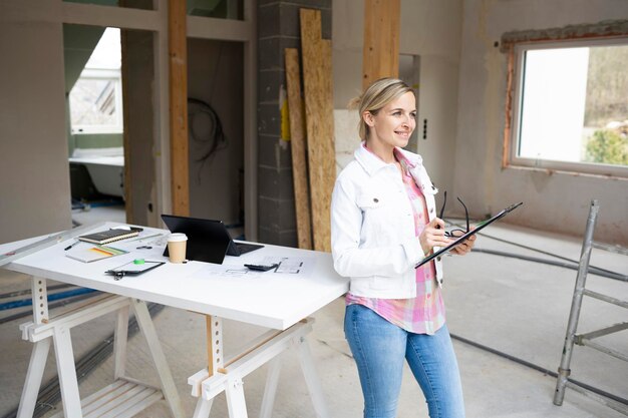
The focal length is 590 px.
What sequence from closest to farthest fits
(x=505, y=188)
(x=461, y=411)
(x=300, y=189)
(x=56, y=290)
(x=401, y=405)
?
1. (x=461, y=411)
2. (x=401, y=405)
3. (x=56, y=290)
4. (x=300, y=189)
5. (x=505, y=188)

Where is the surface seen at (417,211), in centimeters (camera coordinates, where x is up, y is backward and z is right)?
(-1, -192, 34)

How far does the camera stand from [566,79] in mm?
6777

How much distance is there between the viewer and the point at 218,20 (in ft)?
17.4

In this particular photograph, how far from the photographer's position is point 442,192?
7.58m

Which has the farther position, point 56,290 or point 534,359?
point 56,290

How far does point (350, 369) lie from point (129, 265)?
153cm

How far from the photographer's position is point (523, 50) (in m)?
6.96

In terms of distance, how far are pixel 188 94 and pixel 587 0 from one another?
431 centimetres

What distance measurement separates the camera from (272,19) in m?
5.25

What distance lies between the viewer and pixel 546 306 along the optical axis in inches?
168

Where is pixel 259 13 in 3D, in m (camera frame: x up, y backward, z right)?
(1.80, -5.44, -0.50)

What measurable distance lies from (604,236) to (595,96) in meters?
1.54

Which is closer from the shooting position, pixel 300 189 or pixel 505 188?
pixel 300 189

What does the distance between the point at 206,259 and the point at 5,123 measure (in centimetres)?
304

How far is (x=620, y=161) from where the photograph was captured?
21.0ft

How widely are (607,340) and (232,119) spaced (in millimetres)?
4223

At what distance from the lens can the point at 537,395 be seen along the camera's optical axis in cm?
298

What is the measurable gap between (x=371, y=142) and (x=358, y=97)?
167 millimetres

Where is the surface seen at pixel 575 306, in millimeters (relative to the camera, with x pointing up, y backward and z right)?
(-466, -2828, 1252)

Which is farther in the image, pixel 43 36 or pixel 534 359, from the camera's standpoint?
pixel 43 36

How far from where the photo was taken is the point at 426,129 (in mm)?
7445

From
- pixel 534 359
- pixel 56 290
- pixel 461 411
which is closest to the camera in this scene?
pixel 461 411
